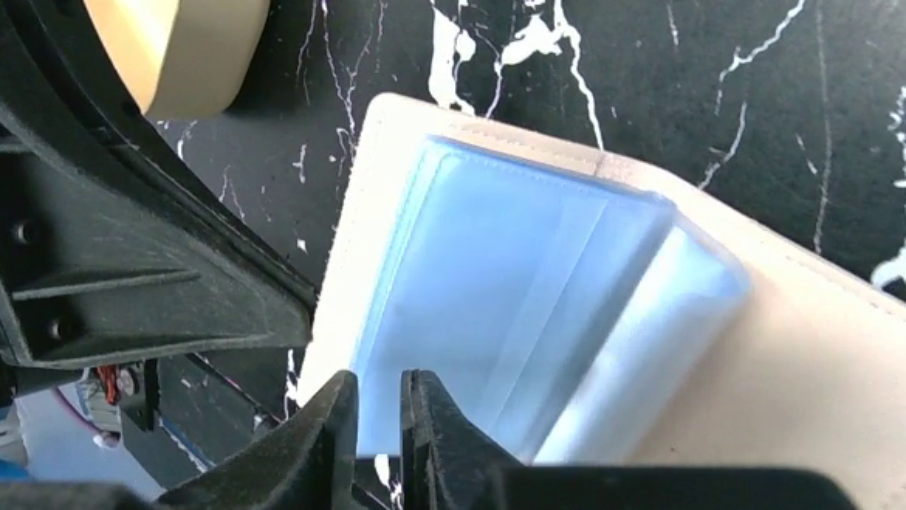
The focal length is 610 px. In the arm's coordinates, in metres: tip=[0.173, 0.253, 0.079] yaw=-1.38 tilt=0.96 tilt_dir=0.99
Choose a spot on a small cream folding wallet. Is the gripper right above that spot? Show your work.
Small cream folding wallet: pixel (793, 383)
Going straight down, the gripper lands at: (382, 378)
Error right in the picture ~ 0.076 m
Error up in the picture ~ 0.003 m
Picture right, in the arm's axes = (cos(yaw), sin(yaw)) = (cos(-1.38), sin(-1.38)) = (0.190, -0.982)
Picture up, in the arm's axes = (-sin(yaw), cos(yaw)) = (0.982, 0.190)
Move = error right * picture right + error up * picture up = 0.076 * (0.190, -0.982) + 0.003 * (0.982, 0.190) = (0.017, -0.074) m
New position = tip + move = (0.173, 0.253) + (0.017, -0.074) = (0.190, 0.179) m
Distance to move = sqrt(0.017**2 + (-0.074)**2) = 0.076 m
Lined up (within 0.02 m)? 0.076 >= 0.02, so no
